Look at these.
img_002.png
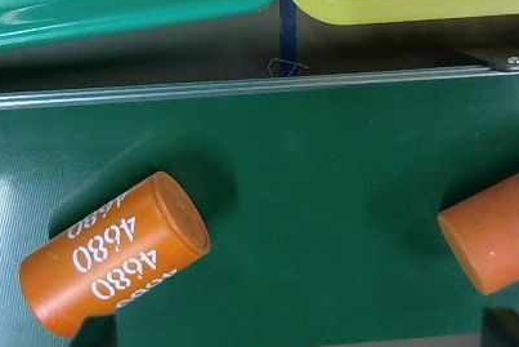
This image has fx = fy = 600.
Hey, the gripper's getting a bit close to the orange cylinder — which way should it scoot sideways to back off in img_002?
right
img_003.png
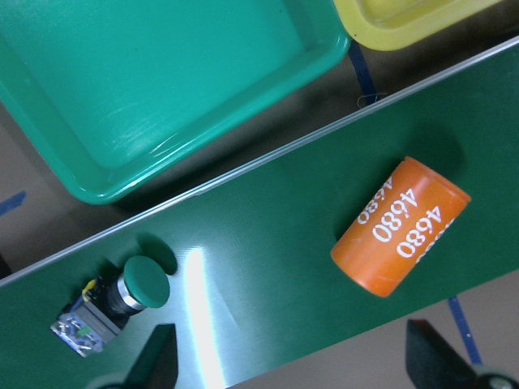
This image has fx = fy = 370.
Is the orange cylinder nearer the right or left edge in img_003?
right
